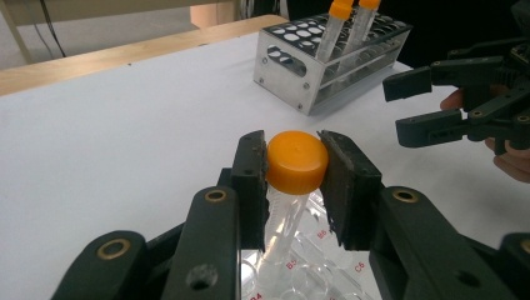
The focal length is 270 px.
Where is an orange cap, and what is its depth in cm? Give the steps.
Location: (296, 153)
Endpoints: (269, 161), (327, 164)
Size in the image = sqrt((327 - 269)^2 + (164 - 161)^2) = 58 px
Real size ≈ 2.0 cm
Distance from the camera = focal length * real size / size in the image = 270 * 2.0 / 58 = 9.3 cm
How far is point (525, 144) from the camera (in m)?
0.159
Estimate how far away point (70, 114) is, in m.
0.292
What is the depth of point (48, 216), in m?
0.207
